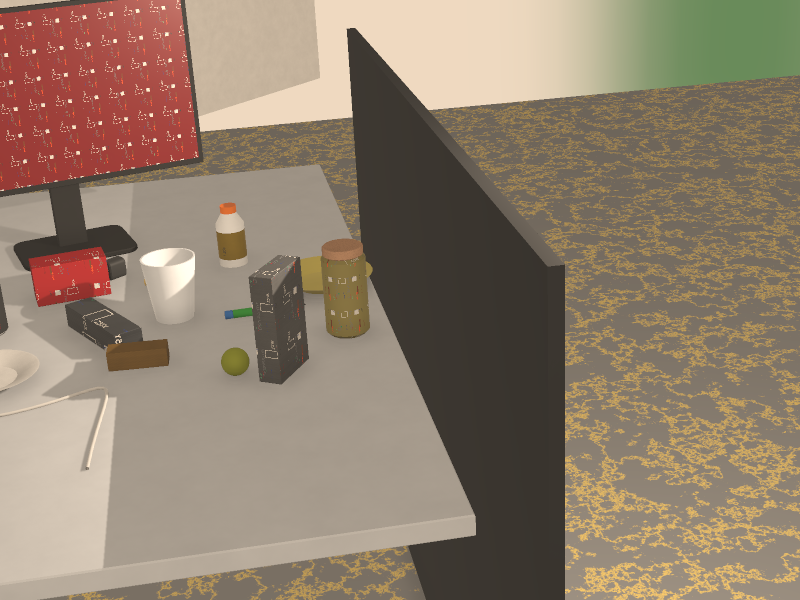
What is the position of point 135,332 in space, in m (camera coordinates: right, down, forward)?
(-0.420, 0.052, 1.922)

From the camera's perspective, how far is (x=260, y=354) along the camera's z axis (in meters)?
1.79

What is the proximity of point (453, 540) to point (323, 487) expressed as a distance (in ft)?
2.25

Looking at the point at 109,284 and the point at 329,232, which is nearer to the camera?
the point at 109,284

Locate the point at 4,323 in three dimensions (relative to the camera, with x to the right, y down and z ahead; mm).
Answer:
(-661, 39, 2026)

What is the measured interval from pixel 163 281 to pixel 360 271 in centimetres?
33.9

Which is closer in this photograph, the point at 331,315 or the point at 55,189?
the point at 331,315

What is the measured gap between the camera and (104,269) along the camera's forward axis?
2.15 meters

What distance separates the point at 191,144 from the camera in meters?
2.44

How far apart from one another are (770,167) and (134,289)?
3816 mm

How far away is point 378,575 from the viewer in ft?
8.78

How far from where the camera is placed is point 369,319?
1.96 m

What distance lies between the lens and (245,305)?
2092mm

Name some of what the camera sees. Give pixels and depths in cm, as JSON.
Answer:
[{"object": "box", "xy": [279, 318], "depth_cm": 177.1}]

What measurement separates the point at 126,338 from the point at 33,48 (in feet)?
2.19

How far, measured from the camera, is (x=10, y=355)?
6.284 ft

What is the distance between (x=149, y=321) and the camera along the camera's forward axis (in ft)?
6.72

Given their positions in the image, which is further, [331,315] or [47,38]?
[47,38]
